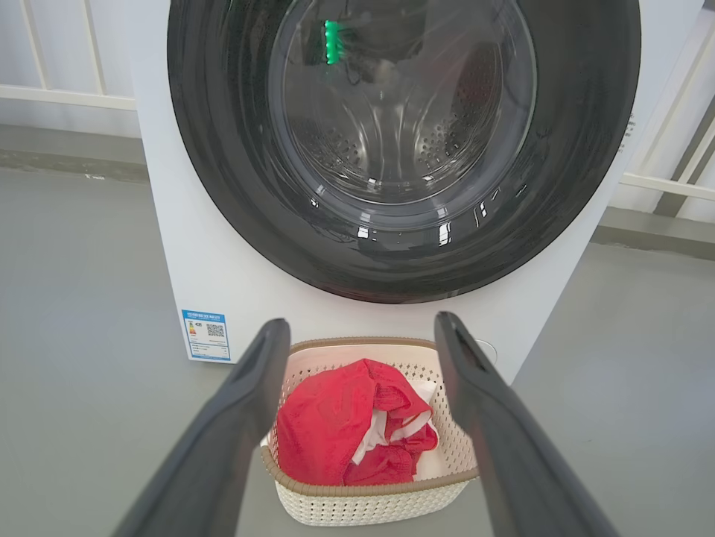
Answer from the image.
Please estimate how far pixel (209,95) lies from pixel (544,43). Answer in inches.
13.0 inches
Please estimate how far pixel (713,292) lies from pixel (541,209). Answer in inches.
42.5 inches
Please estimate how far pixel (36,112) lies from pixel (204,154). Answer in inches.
47.3 inches
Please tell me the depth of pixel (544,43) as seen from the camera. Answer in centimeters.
33.9 centimeters
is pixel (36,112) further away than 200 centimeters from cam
No
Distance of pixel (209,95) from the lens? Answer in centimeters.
35.5 centimeters
